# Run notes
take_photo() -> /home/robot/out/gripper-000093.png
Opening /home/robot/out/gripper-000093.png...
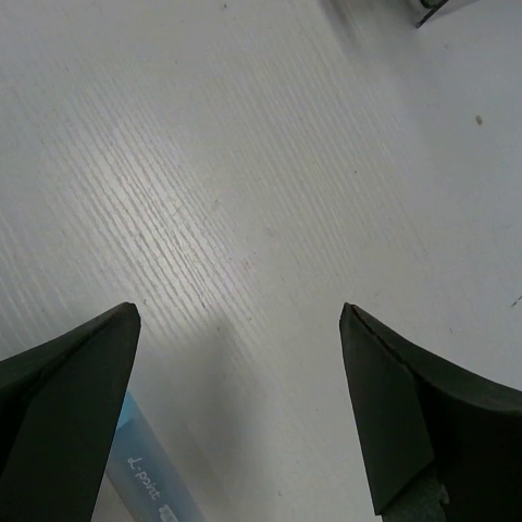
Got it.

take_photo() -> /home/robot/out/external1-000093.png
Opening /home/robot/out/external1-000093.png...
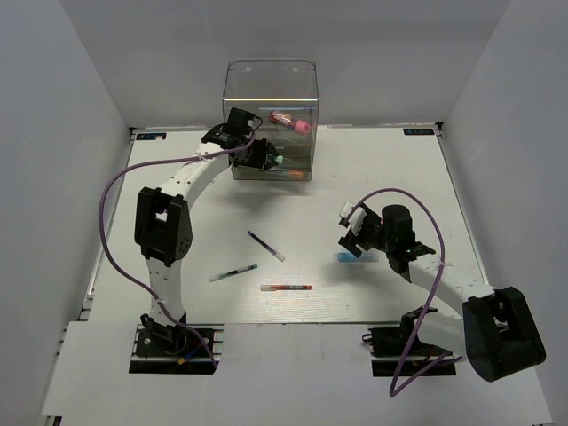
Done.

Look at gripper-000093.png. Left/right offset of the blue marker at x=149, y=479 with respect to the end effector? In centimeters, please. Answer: 4.2cm left
